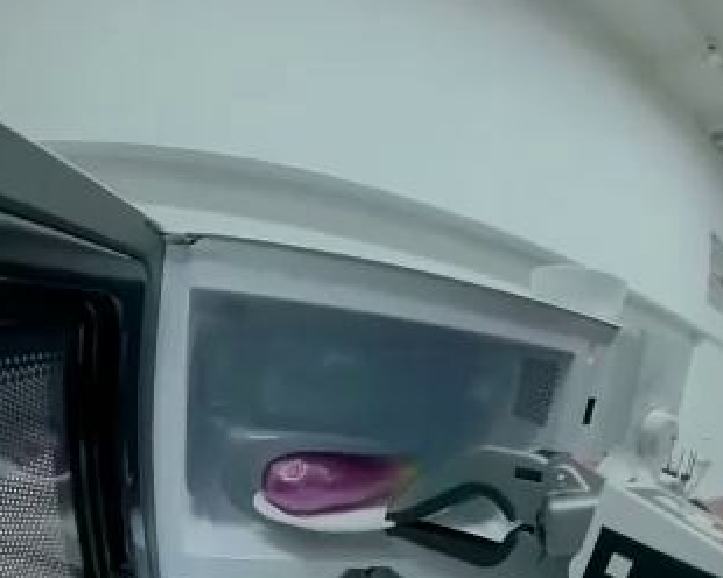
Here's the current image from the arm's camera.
What distance is point (297, 360) from the camera at? Use centimetres. Leave out the unit.
47.3
200cm: is point (199, 117) farther than that from the camera?
no
Distance from camera: which is greater, point (388, 294) or point (656, 113)?
point (656, 113)
What is the distance between the camera and point (509, 322)? Use centimetres. Leave out the unit.
24.1
Can you measure point (509, 322) to point (668, 565)? Use centimetres. Leave out the unit.
18.2
How far from the camera would you say point (462, 131) is? Use centimetres. Leave out the unit.
144.9
Estimate the camera's range to point (668, 565). Use centimetres. Leave out the unit.
7.0
how far apart point (656, 113) and point (199, 117)
Use centimetres. Leave out the unit.
259.0
